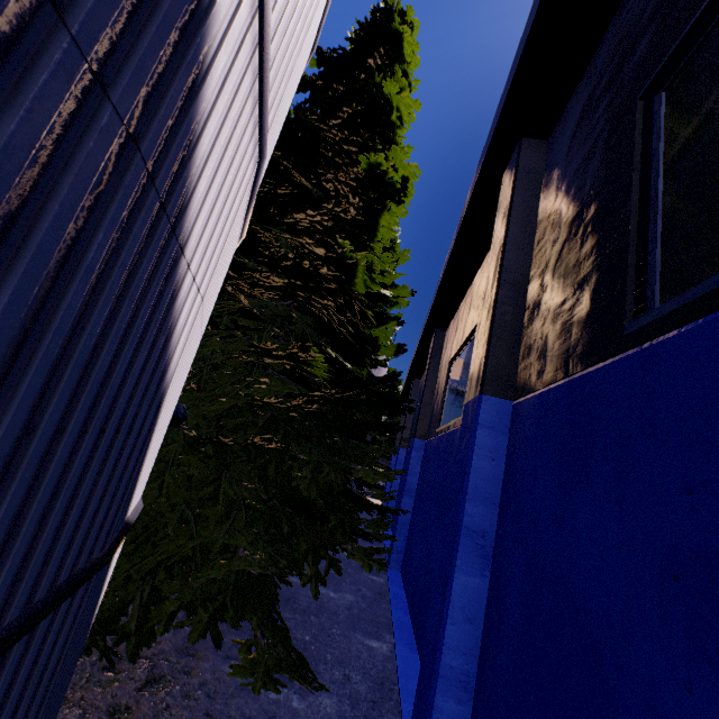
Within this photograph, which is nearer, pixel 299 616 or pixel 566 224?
pixel 566 224

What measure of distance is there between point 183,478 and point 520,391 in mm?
6416

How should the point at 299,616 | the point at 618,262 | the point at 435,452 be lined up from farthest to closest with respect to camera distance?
the point at 435,452, the point at 299,616, the point at 618,262

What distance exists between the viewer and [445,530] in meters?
5.63

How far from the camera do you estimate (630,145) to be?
360 cm

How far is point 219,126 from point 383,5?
13.2 metres

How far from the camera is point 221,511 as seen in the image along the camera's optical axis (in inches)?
247

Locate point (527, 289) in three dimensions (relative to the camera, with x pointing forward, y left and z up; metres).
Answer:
(5.86, -2.74, 1.14)

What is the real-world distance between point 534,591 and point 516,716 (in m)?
1.09

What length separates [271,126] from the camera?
9.95 feet

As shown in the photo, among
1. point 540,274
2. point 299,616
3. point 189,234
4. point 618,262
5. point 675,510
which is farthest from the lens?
point 299,616

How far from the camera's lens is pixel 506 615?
4.03 metres

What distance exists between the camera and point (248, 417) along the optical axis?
20.9 ft

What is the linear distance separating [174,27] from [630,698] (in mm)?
3987

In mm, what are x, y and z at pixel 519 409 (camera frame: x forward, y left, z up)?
(5031, -2240, -700)

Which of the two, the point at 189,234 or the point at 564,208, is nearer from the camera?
the point at 189,234

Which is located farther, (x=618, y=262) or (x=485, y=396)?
(x=485, y=396)

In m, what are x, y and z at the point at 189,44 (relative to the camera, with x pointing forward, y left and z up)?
(1.33, 0.63, 1.16)

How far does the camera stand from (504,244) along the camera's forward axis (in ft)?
20.1

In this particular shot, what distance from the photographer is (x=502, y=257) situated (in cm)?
605

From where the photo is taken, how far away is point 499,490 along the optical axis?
5.04 meters

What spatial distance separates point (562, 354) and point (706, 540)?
2.45 m

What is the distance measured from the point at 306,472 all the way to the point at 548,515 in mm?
3879
